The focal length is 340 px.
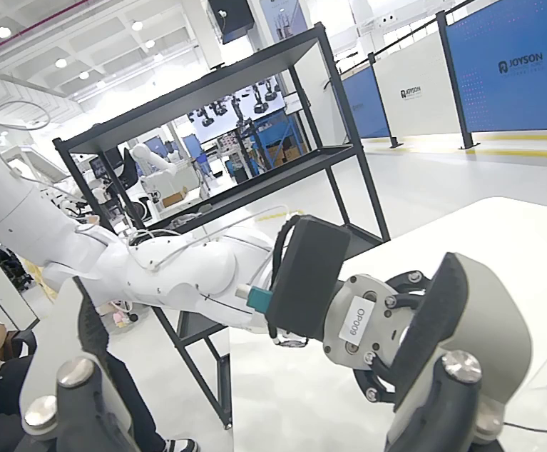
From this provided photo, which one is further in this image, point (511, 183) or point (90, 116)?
point (90, 116)

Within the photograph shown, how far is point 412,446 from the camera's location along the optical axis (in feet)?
0.210

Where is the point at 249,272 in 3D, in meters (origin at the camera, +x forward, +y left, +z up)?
(0.366, 0.027, -0.052)

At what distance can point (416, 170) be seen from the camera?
2.478 meters

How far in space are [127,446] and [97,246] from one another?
18.39 inches

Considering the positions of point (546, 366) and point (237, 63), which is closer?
point (546, 366)

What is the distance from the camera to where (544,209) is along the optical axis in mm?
548

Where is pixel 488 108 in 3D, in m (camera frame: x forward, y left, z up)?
(2.014, -1.255, 0.675)

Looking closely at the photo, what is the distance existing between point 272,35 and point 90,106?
3.337m

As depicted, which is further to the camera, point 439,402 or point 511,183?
point 511,183

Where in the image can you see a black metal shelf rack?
(269, 149)

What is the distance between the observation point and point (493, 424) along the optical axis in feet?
0.240

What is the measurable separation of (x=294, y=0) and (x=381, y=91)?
114.2 centimetres

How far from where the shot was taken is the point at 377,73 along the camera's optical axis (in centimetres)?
270.4

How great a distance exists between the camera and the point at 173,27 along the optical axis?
4.835 metres

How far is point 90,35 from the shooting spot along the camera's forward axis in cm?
465.6

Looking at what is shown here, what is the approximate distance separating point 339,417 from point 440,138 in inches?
98.98

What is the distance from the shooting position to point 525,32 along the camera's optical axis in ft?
5.493
